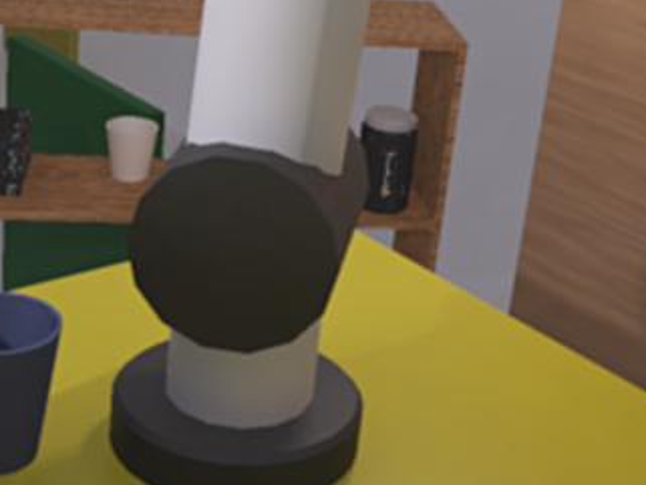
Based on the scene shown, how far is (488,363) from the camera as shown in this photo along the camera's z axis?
3.131 ft

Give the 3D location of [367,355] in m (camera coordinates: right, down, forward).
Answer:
(0.029, 0.074, 0.948)

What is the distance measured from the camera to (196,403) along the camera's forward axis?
789 millimetres

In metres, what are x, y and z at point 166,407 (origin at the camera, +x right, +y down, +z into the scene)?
(-0.086, 0.091, 0.799)

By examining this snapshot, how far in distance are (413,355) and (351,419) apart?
6.14 inches

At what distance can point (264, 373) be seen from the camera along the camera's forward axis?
30.57 inches

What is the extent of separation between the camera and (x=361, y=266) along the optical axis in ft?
3.51

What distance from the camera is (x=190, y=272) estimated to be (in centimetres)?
73.4

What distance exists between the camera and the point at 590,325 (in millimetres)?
1325

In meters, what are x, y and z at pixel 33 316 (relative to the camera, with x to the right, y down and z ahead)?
(-0.160, 0.041, 0.803)

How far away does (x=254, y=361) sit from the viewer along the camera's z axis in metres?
0.77

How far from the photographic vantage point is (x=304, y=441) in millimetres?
781

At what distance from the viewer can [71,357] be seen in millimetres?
909

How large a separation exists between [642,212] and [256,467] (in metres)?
0.60
